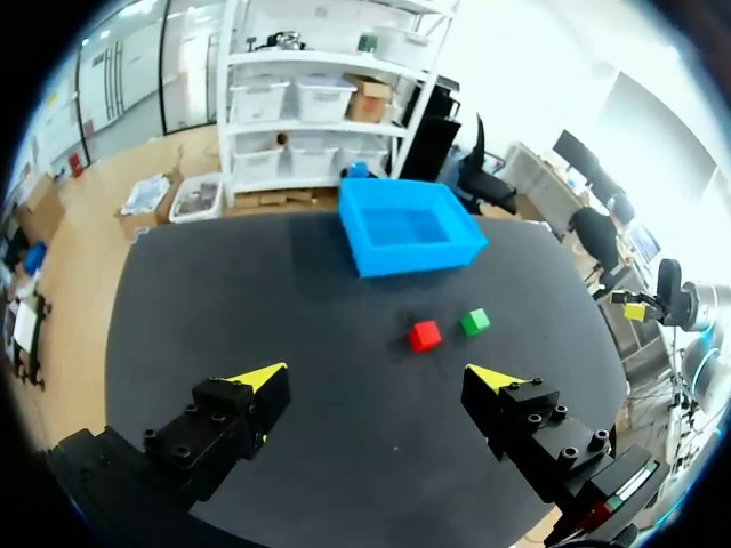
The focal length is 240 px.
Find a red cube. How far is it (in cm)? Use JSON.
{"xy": [425, 337], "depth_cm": 30.1}
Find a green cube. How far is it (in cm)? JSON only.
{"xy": [475, 320], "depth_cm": 34.0}
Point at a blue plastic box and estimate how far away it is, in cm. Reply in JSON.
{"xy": [404, 225], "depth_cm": 45.9}
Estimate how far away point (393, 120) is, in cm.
130.2
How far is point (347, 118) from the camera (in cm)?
116.5
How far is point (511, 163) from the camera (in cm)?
222.4
